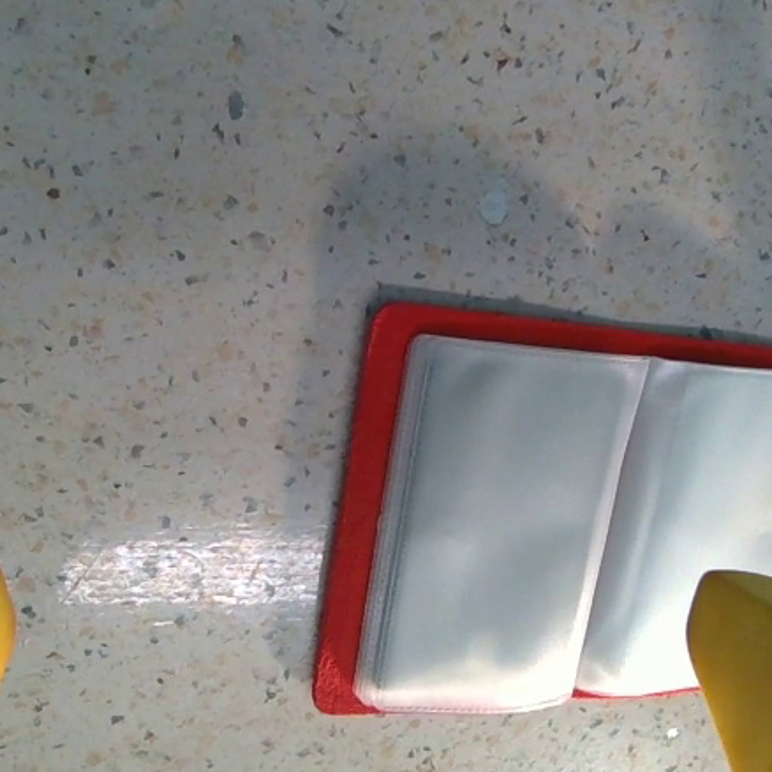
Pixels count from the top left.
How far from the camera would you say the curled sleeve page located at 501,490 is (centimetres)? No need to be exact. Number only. 17
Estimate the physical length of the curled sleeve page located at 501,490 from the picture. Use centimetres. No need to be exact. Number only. 10
